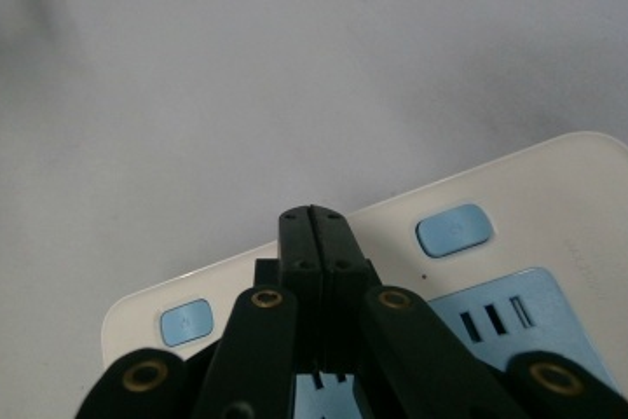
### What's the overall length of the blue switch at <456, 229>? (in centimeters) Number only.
1.8

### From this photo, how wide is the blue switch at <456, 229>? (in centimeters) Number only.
1.0

